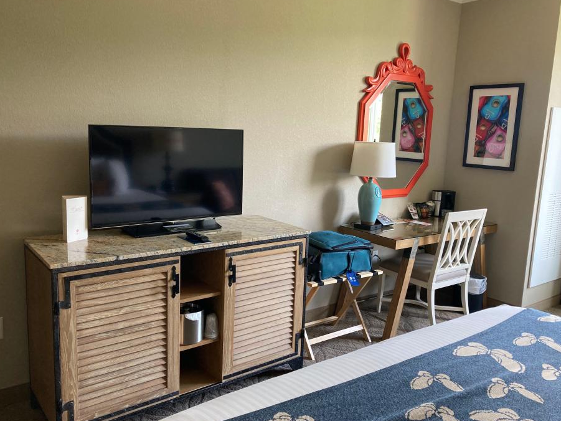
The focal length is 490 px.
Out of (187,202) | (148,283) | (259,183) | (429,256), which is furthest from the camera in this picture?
(429,256)

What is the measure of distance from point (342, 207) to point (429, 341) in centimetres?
191

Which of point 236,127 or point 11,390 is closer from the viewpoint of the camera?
point 11,390

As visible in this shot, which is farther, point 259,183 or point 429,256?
point 429,256

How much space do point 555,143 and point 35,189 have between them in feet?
11.6

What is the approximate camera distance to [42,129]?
232 centimetres

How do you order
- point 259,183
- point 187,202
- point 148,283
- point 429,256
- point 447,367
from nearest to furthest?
point 447,367
point 148,283
point 187,202
point 259,183
point 429,256

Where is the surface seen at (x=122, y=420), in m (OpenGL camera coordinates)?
(-0.71, -0.94, -2.19)

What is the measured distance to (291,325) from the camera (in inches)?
109

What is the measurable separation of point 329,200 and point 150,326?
1.72 meters

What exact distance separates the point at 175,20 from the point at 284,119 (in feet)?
2.98

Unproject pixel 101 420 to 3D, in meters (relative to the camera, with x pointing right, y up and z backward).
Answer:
(-0.78, -0.91, -2.12)

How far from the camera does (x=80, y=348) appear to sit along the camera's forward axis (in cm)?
201

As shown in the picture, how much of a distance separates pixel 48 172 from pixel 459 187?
10.6 ft

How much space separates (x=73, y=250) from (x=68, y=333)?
35cm

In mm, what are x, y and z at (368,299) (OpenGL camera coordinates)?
(712, -721, -4001)

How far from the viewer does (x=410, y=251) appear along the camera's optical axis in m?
3.27

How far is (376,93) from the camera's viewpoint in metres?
3.63

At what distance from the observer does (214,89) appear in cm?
283

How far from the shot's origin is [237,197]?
2787 mm

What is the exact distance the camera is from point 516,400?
1.36 meters

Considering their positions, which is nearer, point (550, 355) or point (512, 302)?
point (550, 355)

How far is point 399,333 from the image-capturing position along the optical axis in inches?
136
